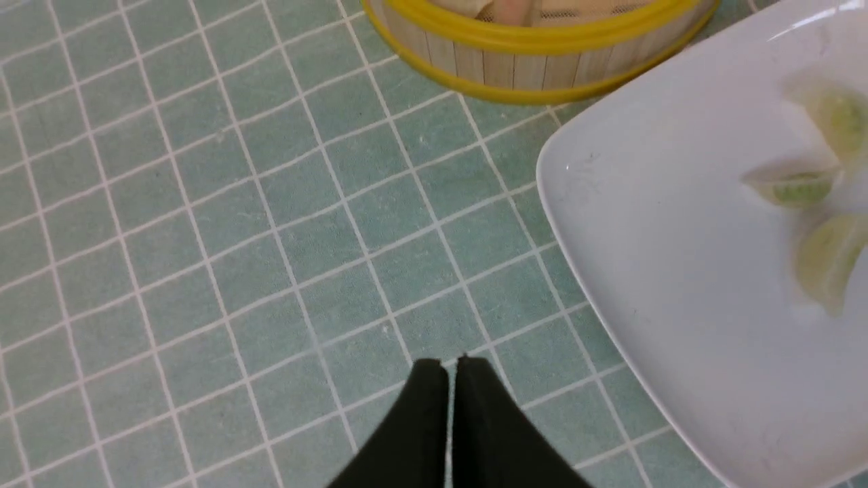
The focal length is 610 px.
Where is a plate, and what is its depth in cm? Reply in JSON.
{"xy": [748, 364], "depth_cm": 34.1}
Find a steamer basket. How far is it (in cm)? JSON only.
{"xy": [556, 62], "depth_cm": 34.4}
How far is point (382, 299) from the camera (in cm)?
37.3
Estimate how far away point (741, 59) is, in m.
0.377
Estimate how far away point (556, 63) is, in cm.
34.4
